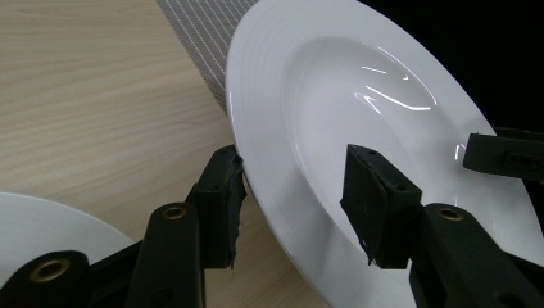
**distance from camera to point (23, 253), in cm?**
The camera is 12.2cm from point (23, 253).

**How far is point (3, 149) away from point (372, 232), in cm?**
They're about 21.5cm apart.

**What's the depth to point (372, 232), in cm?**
Roughly 8.1cm from the viewpoint.

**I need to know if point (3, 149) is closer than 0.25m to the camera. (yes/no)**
yes

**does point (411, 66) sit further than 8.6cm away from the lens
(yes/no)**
yes

